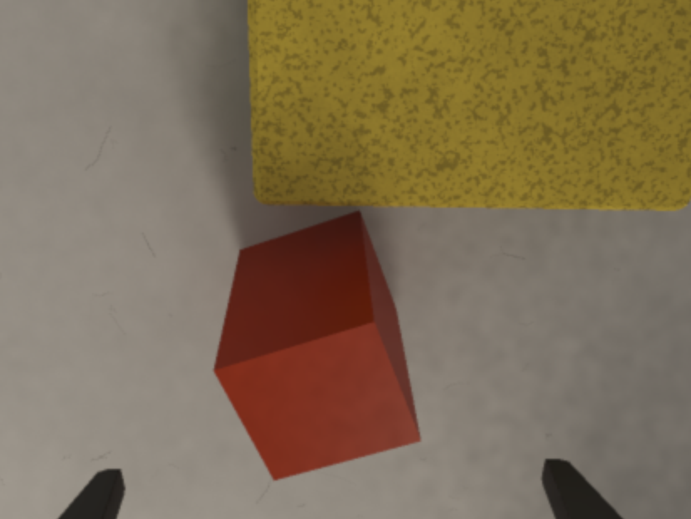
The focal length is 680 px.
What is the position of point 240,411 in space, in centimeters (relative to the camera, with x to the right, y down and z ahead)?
(-2.5, 3.5, 15.7)

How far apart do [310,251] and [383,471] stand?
10.4 cm

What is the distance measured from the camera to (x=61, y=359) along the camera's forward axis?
0.720 ft

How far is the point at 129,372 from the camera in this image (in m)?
0.223

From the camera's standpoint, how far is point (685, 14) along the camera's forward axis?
150 mm

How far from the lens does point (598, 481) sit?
25.4cm

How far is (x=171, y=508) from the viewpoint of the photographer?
10.00 inches

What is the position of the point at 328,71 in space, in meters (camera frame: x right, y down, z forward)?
(-0.004, -0.043, 0.153)

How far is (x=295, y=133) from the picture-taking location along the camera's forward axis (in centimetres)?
16.0

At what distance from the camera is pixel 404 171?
0.542 feet

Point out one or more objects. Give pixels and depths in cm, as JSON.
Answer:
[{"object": "sponge", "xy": [492, 41], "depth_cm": 15.1}, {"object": "block", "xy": [315, 350], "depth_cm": 15.0}]

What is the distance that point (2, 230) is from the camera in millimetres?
197

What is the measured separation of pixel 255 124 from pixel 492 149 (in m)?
0.057
